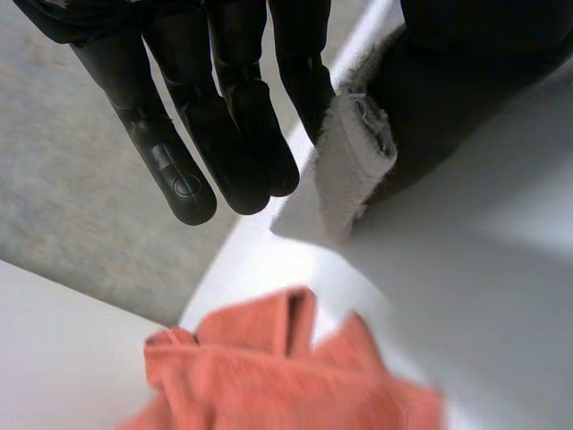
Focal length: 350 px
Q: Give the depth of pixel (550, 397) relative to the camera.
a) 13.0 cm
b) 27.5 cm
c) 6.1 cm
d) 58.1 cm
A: a
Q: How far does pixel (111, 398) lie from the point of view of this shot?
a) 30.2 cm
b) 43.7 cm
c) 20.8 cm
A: b
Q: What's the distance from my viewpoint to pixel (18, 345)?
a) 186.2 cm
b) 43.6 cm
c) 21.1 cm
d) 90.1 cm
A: b
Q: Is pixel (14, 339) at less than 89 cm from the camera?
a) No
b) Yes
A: b
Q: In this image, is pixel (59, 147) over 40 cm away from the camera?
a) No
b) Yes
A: b
